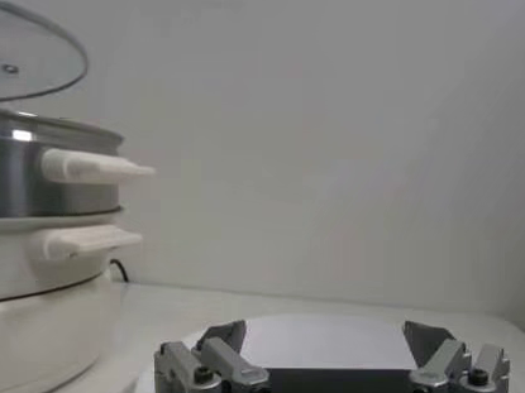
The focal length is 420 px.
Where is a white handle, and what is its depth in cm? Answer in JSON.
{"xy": [67, 166], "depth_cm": 29.4}
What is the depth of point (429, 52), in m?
0.636
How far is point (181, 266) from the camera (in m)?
0.701
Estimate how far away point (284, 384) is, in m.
0.155
